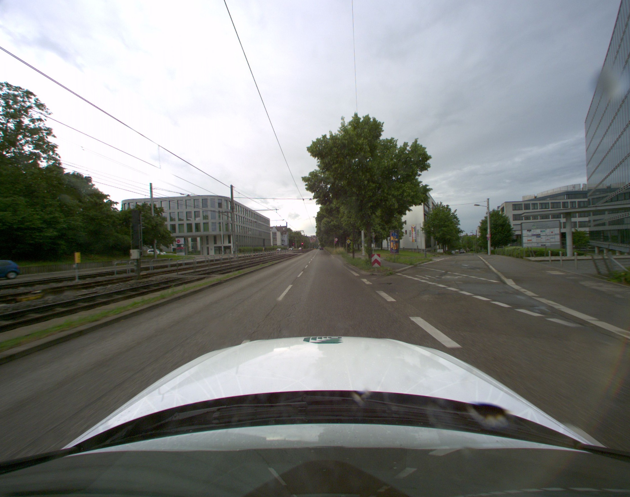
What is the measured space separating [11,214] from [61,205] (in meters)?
11.7

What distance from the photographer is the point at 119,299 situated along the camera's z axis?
819 cm

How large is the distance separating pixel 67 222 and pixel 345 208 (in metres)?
28.7

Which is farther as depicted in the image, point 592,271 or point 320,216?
point 320,216

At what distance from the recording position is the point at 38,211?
82.4 feet

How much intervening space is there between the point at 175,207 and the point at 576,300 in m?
81.8

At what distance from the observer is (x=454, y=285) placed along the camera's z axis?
9.07m

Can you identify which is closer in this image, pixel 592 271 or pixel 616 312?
pixel 616 312

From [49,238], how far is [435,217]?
2701 inches

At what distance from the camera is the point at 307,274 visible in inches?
524

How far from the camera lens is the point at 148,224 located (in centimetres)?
3211

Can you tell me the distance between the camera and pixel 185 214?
7007 cm

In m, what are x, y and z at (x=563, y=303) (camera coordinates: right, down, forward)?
(6.34, 1.46, 6.12)

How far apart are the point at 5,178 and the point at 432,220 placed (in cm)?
7330

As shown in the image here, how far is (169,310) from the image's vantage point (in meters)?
6.00

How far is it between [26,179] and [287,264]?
33678mm

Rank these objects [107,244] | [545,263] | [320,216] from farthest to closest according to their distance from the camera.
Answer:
[320,216] → [107,244] → [545,263]

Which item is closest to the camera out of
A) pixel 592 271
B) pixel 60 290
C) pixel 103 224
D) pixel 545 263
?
pixel 60 290

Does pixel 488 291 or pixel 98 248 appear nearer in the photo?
pixel 488 291

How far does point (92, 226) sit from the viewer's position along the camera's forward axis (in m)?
28.3

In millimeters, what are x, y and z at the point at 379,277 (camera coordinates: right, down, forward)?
(3002, 1467, 11740)

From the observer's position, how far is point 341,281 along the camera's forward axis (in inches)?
403

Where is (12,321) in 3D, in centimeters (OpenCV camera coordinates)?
(-806, 193, 618)
